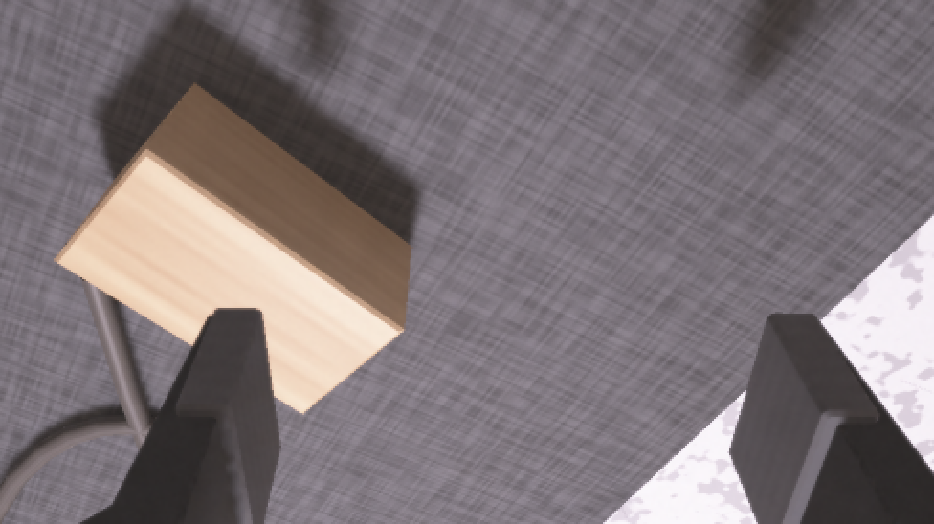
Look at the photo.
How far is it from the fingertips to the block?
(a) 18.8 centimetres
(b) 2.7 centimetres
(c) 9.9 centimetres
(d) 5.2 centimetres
(d) 5.2 centimetres

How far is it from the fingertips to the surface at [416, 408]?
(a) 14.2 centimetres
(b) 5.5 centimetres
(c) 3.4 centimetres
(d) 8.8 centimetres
(d) 8.8 centimetres

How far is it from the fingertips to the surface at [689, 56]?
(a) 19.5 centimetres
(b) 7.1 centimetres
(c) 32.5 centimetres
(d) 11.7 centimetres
(b) 7.1 centimetres

